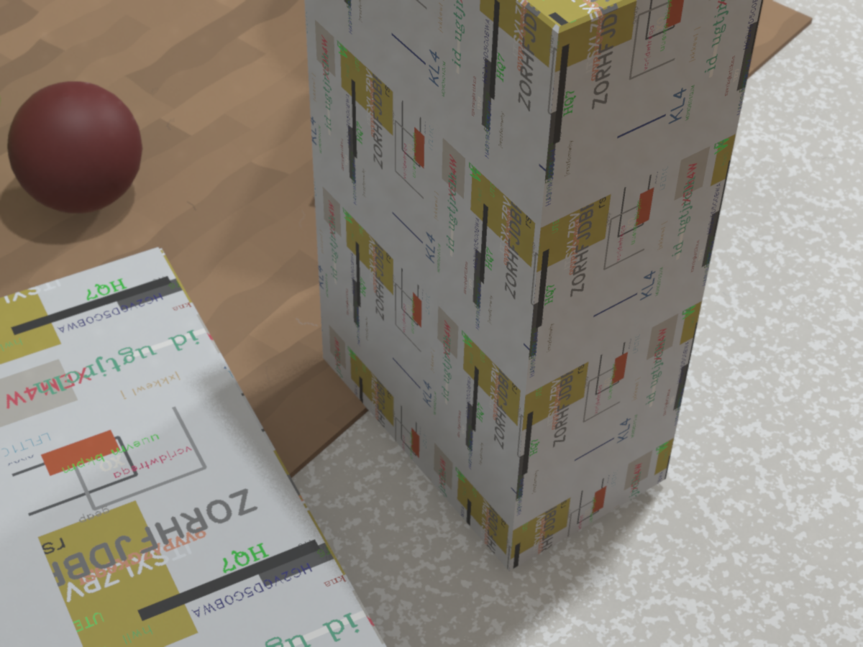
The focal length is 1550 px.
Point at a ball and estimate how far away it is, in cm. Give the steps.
Location: (75, 147)
Endpoints: (27, 99), (122, 194)
Apparent span = √((122 − 27)² + (194 − 99)²) = 134 px
True span ≈ 4.3 cm
Depth = focal length × true span ÷ apparent span = 1550 × 4.3 ÷ 134 = 49.7 cm
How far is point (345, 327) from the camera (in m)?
0.46
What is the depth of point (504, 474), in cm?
40.8
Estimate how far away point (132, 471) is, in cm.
43.3
